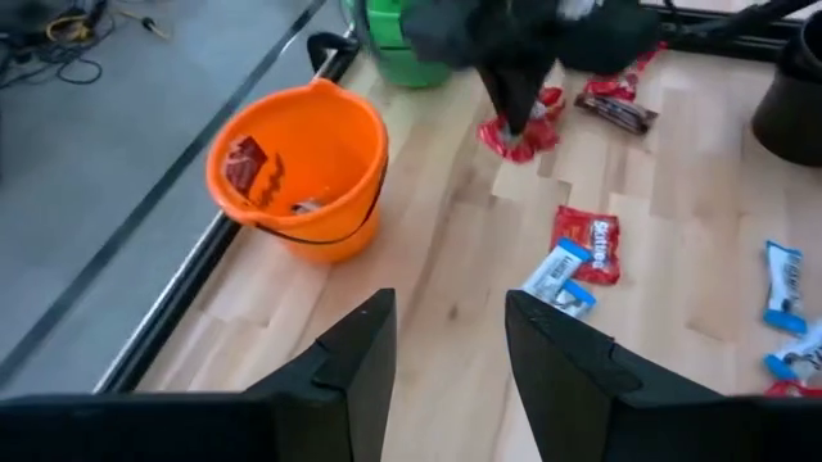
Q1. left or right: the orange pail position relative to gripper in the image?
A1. left

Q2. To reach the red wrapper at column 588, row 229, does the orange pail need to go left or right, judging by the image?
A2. right

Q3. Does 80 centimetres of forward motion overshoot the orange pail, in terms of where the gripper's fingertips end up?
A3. yes

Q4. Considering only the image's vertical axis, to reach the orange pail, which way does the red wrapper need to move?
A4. up

